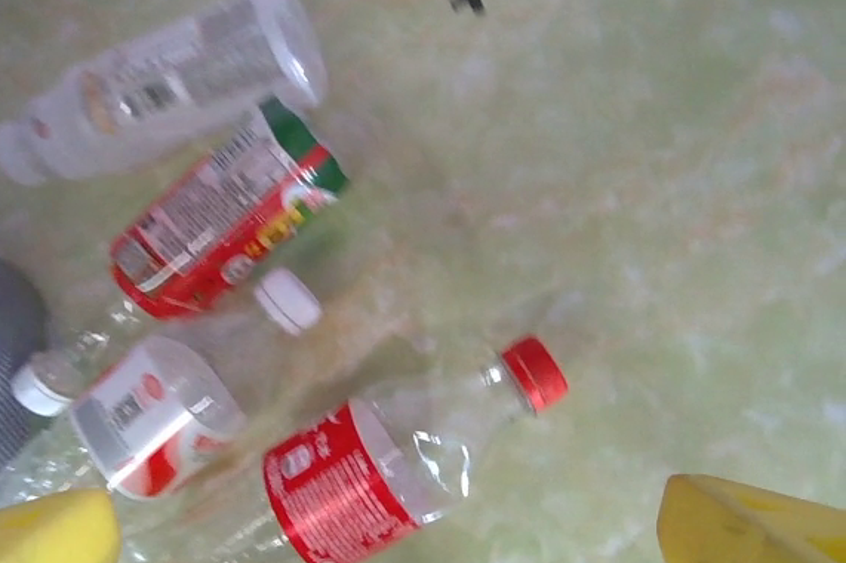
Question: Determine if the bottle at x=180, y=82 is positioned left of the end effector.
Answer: Yep.

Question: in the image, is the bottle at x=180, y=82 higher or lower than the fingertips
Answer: Higher.

